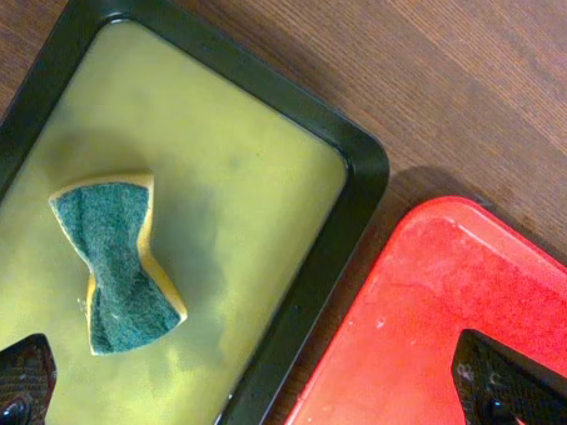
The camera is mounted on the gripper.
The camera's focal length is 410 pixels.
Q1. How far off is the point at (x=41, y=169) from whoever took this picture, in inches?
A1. 8.4

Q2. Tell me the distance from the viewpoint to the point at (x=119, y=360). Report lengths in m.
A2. 0.237

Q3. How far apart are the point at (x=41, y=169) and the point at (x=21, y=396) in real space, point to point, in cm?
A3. 16.9

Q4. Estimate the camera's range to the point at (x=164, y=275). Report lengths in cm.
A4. 23.8

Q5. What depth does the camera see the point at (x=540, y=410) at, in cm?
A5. 7.2

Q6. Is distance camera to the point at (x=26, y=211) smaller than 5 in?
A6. No

